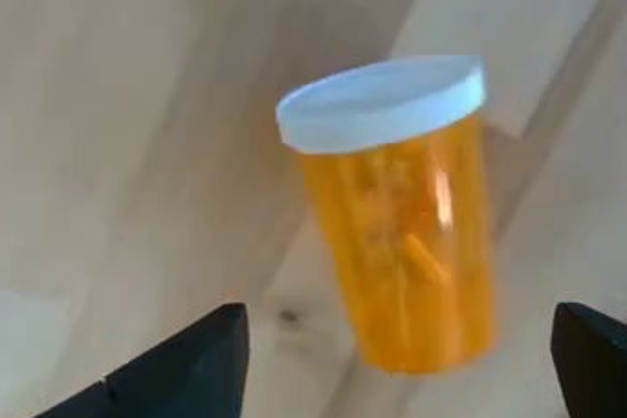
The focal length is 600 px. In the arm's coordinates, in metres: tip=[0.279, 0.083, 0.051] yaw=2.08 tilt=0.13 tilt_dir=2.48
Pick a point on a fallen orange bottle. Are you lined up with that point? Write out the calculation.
Fallen orange bottle: at (396, 222)
Spot straight below the gripper: (391, 280)
Offset right in the picture ≈ 0.001 m
Offset up in the picture ≈ 0.014 m
Picture right, in the arm's axes = (cos(yaw), sin(yaw)) = (cos(2.08), sin(2.08)) = (-0.487, 0.873)
Picture up, in the arm's axes = (-sin(yaw), cos(yaw)) = (-0.873, -0.487)
Move = offset right × picture right + offset up × picture up = 0.001 × (-0.487, 0.873) + 0.014 × (-0.873, -0.487) = (-0.013, -0.006) m
Target = tip + move = (0.279, 0.083) + (-0.013, -0.006) = (0.266, 0.077) m
Length of the move = √((-0.013)² + (-0.006)²) = 0.014 m
Lined up (within 0.02 m)? 0.014 < 0.02, so yes
